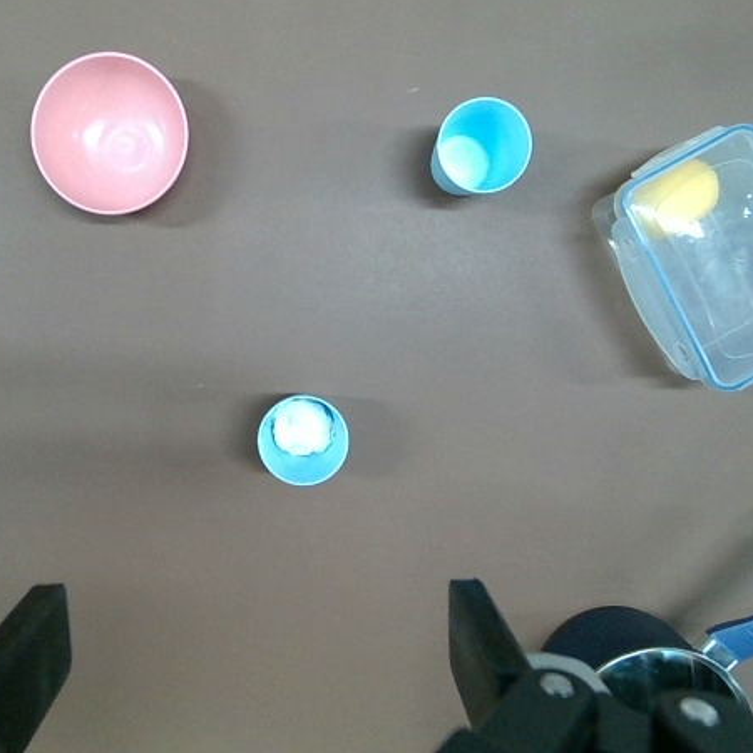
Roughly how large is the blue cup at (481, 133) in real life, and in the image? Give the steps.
Physical size ≈ 8.4 cm
Opposite edges: (481, 97), (481, 193)
Size in the image = 193 − 97 = 96 px
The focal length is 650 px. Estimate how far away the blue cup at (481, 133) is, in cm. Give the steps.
Distance from the camera = focal length × physical size / size in the image = 650 × 8.4 / 96 = 56.9 cm
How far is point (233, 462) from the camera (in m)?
0.629
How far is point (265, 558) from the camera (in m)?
0.639
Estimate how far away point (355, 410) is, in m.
0.624
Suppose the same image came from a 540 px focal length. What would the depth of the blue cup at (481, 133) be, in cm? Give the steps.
Distance from the camera = focal length × physical size / size in the image = 540 × 8.4 / 96 = 47.2 cm
